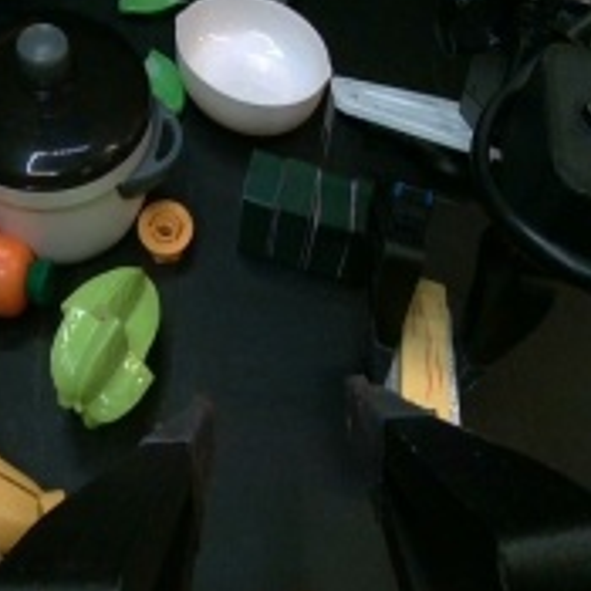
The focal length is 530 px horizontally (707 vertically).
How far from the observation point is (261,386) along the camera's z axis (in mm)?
306

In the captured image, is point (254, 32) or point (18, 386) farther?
point (254, 32)

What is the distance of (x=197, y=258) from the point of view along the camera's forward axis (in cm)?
33.9

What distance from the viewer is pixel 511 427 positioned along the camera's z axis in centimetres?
33.0

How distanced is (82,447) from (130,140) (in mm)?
127

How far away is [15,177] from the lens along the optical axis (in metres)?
0.264

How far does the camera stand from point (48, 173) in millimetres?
268

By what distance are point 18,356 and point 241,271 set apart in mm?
136

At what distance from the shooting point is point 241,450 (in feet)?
0.941

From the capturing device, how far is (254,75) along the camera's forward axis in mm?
426

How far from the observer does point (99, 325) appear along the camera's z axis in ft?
0.839

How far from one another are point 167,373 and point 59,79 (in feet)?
0.434

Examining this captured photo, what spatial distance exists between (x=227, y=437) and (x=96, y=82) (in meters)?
0.165

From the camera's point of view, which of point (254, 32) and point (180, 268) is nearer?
point (180, 268)

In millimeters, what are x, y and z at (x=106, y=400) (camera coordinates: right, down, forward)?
(-95, 39, 259)

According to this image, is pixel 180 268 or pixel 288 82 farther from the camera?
pixel 288 82

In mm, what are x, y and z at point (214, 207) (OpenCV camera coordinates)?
(-55, -45, 361)

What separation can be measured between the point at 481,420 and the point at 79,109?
0.885 feet

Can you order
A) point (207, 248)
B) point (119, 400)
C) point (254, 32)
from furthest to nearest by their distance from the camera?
1. point (254, 32)
2. point (207, 248)
3. point (119, 400)

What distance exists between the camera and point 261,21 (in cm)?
44.5

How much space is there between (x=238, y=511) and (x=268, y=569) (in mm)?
27

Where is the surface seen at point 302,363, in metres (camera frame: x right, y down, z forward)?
(0.004, 0.031, 0.319)

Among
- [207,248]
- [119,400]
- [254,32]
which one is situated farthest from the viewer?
[254,32]
